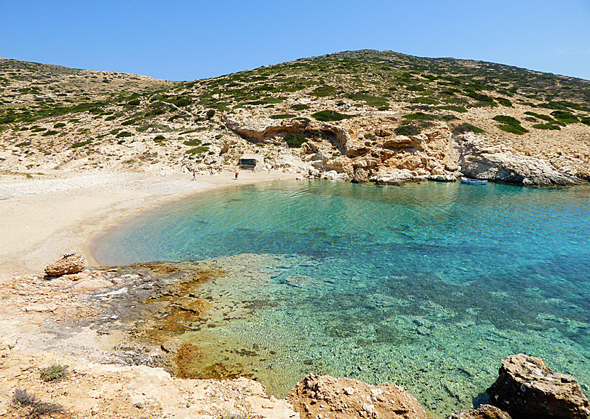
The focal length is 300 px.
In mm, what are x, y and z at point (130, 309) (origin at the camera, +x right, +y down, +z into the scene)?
(-4862, 2972, 8719)

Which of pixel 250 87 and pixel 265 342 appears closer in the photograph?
pixel 265 342

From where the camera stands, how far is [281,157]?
44125 millimetres

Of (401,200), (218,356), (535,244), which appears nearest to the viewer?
(218,356)

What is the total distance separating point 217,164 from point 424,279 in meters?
34.6

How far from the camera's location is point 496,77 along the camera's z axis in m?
78.4

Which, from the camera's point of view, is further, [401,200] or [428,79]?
[428,79]

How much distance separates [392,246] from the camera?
14.9m

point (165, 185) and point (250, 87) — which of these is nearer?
point (165, 185)

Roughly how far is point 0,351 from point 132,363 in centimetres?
228

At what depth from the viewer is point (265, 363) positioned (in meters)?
6.90

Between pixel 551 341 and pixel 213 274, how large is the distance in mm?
10633

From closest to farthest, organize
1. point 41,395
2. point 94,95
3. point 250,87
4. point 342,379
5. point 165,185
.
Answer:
point 41,395, point 342,379, point 165,185, point 250,87, point 94,95

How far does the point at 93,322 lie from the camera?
25.7 feet

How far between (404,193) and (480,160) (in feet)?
52.1

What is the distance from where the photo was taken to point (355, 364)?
6914 millimetres

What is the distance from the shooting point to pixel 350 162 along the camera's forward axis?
134 ft

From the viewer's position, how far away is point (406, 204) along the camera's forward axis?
24.5 m

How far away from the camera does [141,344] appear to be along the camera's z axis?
7.16m

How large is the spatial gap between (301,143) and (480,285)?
37380 millimetres

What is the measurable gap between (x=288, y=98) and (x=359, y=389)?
54288 mm

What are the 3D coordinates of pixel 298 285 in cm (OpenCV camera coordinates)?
(14, 280, 1082)

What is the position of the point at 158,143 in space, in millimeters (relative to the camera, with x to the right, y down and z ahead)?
(-19474, -9407, 42219)
